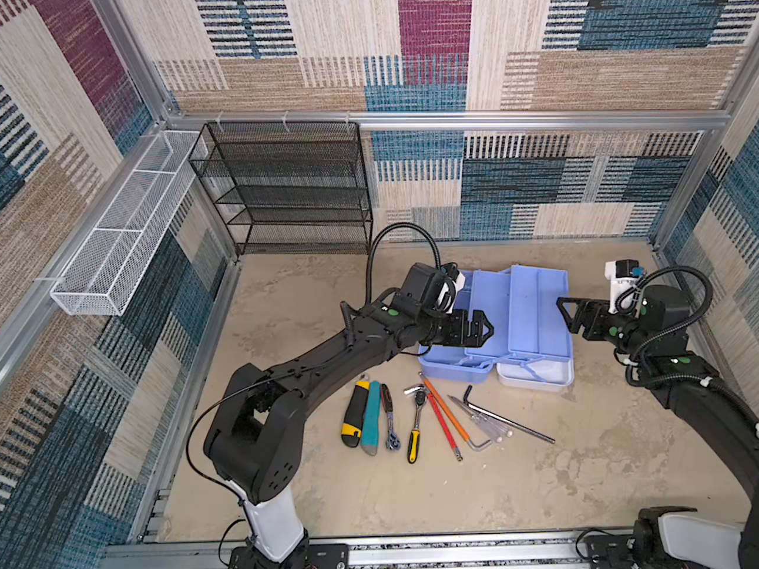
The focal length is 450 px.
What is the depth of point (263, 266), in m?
1.205
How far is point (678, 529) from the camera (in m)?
0.618
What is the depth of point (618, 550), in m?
0.757
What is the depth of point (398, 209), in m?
1.195
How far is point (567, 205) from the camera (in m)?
1.196
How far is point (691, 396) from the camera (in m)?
0.569
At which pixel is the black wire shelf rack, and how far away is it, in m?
(281, 187), 1.124 m
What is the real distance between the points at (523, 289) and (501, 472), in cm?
37.8
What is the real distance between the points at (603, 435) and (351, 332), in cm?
59.7
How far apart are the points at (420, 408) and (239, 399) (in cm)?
50.2
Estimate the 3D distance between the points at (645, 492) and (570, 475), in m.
0.138
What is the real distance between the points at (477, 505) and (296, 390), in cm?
48.7
